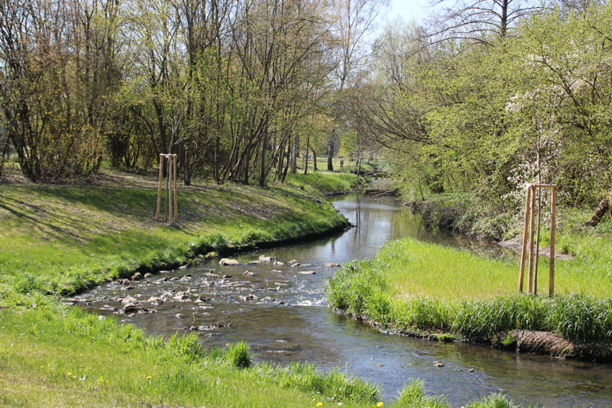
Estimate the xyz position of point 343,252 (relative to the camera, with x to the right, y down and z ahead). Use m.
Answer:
(1.69, 2.20, 20.92)

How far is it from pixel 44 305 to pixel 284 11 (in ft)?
77.0

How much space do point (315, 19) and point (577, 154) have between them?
17173 millimetres

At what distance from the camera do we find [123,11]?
2366cm

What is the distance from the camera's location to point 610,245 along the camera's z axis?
15273 millimetres

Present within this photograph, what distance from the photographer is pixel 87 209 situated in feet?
59.7

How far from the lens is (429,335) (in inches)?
416

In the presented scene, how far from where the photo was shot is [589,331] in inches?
379

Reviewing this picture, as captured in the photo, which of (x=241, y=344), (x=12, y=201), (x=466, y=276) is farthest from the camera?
(x=12, y=201)

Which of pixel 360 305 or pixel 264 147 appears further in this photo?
pixel 264 147

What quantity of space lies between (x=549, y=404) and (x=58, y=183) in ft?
67.6

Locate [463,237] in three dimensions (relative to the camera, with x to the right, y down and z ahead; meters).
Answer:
(8.75, 1.84, 25.45)

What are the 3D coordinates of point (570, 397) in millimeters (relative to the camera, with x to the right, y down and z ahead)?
(4441, 3239, 7672)

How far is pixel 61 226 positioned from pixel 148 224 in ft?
11.9

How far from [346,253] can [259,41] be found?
15680 mm

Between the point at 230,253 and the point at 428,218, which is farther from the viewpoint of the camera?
the point at 428,218

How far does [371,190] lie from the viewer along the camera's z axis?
49.3 meters

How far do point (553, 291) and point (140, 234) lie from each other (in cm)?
1410

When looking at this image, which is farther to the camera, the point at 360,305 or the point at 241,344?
the point at 360,305

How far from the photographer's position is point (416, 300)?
11203mm

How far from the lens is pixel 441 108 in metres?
25.5

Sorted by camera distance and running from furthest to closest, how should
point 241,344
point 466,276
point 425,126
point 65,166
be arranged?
1. point 425,126
2. point 65,166
3. point 466,276
4. point 241,344

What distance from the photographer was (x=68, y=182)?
2138 cm
